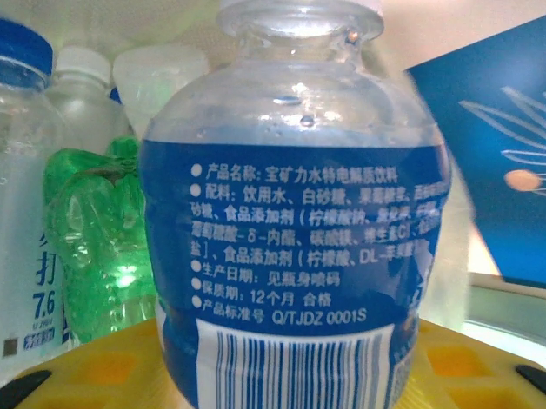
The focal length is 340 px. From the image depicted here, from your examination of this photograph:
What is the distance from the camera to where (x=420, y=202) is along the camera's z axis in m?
0.061

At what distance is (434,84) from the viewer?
0.401 meters

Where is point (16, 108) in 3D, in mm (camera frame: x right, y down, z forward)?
(-109, -41, 145)

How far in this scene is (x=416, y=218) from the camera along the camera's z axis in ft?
0.200

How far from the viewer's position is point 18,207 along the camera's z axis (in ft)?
0.424

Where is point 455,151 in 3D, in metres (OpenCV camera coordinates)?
(0.242, -0.071, 0.450)

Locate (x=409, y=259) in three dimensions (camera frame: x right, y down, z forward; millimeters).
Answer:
(24, 10, 61)

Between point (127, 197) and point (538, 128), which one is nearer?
point (127, 197)

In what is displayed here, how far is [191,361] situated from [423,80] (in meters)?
0.434

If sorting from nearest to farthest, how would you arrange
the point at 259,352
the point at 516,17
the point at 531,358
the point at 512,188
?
the point at 259,352
the point at 516,17
the point at 512,188
the point at 531,358

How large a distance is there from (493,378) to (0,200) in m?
0.159

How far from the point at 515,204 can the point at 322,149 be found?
0.508 meters

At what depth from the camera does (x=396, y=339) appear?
0.061 meters

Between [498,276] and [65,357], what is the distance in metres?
0.676

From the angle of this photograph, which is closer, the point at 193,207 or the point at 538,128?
the point at 193,207

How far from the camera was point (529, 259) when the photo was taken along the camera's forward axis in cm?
50.7

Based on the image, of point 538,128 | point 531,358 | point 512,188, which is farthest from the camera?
point 531,358

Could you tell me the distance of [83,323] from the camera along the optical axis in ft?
0.441

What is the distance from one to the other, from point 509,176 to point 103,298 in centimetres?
47.5

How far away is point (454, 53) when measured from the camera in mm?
361

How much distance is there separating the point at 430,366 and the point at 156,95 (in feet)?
0.591

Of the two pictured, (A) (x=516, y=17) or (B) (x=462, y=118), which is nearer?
(A) (x=516, y=17)

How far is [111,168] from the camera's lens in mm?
130
